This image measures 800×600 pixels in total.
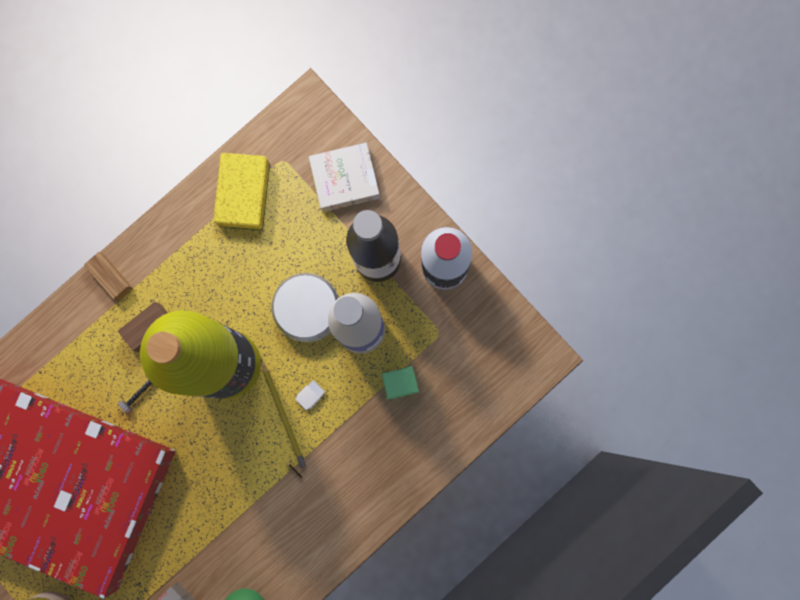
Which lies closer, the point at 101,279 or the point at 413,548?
the point at 101,279

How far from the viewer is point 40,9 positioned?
2017 millimetres

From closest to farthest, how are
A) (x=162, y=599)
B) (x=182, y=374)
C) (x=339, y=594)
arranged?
(x=182, y=374) → (x=162, y=599) → (x=339, y=594)

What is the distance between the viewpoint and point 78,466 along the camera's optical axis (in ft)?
3.910

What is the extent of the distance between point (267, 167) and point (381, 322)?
0.276 m

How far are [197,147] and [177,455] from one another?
2.933 ft

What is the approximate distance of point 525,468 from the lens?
6.181 ft

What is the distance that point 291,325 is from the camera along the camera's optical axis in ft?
4.020

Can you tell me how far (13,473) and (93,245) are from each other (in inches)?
33.01

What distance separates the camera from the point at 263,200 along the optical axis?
4.135ft

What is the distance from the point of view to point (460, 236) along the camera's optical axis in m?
1.151

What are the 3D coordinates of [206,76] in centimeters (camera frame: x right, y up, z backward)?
(-39.0, 45.1, -199.2)

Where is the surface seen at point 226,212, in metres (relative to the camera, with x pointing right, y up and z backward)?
(-0.219, 0.111, -1.247)

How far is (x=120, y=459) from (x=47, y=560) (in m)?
0.146

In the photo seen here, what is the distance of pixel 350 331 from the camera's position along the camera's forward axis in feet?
3.553

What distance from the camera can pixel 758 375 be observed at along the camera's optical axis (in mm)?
1894

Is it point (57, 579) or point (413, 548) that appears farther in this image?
point (413, 548)

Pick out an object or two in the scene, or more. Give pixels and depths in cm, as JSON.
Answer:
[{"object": "bottle", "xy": [374, 246], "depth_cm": 108.7}, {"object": "block", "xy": [400, 383], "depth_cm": 122.1}]
